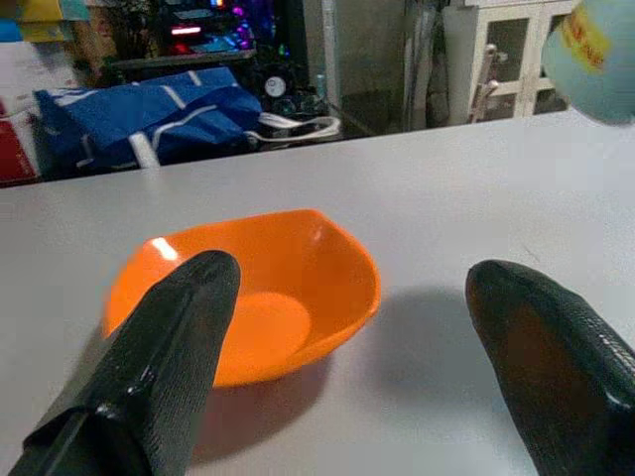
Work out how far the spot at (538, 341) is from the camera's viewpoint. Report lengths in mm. It's roughly 74mm from the lens.
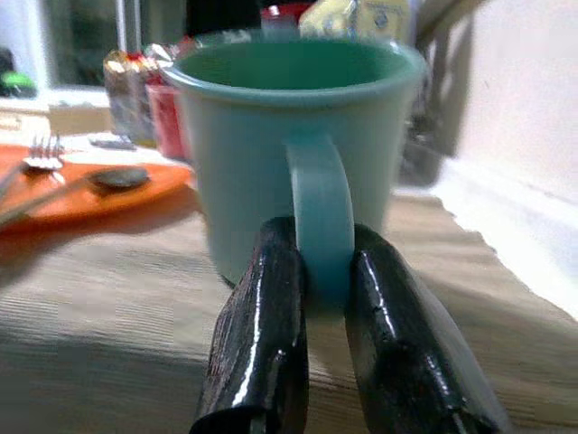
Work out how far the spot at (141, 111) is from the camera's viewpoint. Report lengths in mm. It's roughly 541mm from the lens.
